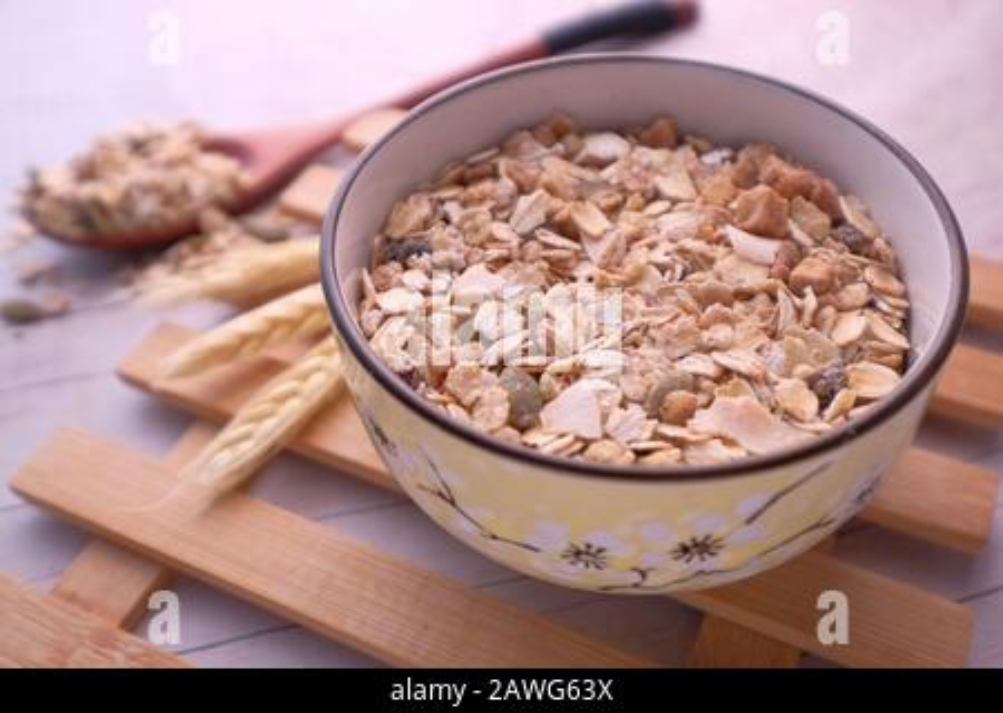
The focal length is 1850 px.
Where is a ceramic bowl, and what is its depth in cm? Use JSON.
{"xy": [643, 500], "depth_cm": 31.2}
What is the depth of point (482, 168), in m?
0.382
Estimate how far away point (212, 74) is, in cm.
51.0
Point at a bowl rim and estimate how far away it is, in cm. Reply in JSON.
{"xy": [656, 471], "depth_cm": 30.7}
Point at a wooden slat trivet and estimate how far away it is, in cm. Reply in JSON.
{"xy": [440, 604], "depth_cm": 36.4}
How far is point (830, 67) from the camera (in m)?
0.487
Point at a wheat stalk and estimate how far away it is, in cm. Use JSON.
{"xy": [239, 275], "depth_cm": 42.2}
